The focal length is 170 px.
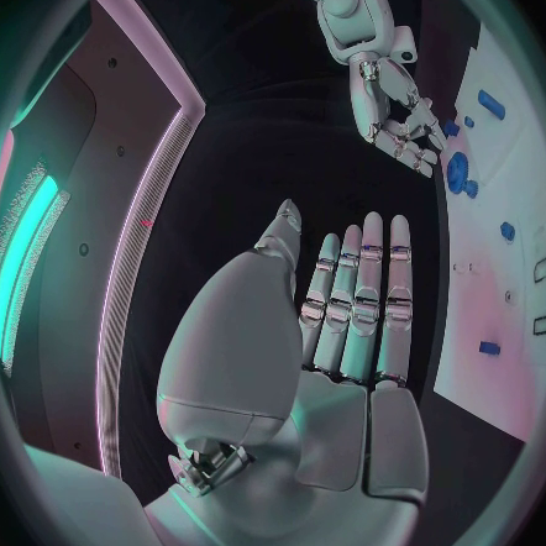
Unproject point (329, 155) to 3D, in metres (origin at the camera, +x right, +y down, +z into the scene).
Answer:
(0.240, -0.409, 0.640)

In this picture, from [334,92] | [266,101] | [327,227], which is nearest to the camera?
[327,227]

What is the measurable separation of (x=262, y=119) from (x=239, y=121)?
0.202 m

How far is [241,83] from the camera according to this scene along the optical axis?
1048 mm

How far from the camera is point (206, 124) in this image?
1.154 metres

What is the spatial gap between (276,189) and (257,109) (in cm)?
63.9

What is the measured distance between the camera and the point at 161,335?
2.508ft

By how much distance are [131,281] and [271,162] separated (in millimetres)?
1144

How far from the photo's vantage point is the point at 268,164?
748 mm

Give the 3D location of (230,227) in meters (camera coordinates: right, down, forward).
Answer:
(-0.192, -0.162, 0.738)

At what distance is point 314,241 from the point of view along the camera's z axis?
57.8 cm

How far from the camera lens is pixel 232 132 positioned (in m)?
0.949

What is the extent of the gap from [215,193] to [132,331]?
0.912 meters

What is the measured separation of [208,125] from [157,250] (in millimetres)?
896

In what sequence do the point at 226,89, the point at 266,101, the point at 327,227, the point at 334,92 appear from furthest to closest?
the point at 226,89, the point at 266,101, the point at 334,92, the point at 327,227

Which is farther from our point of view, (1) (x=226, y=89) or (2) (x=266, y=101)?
(1) (x=226, y=89)

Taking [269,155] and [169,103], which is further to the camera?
[169,103]

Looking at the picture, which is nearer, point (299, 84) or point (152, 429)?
point (152, 429)

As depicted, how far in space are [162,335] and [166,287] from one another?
0.209m

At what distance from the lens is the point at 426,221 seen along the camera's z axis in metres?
0.434

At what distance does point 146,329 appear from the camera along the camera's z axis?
827 mm

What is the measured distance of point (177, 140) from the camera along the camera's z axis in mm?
1123

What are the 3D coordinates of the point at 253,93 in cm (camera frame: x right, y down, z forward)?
(-15.6, -109.1, 100.5)
